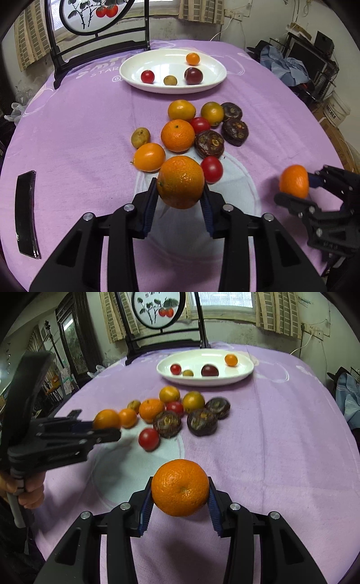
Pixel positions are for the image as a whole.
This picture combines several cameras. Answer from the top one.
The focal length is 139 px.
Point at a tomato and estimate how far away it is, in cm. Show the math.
Location: (211, 169)
Edge pixels: (208, 156), (217, 181)
Size in pixels = √((217 - 208)² + (181 - 156)²) = 27 px
Actual size ≈ 3.1 cm
Distance = focal length × actual size / size in pixels = 139 × 3.1 / 27 = 16.0 cm
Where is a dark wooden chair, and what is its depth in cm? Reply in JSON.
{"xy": [101, 51], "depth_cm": 33.7}
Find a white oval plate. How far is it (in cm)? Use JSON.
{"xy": [135, 67], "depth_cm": 30.9}
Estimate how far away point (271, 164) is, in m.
0.183
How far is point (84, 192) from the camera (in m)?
0.145
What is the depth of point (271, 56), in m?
0.753
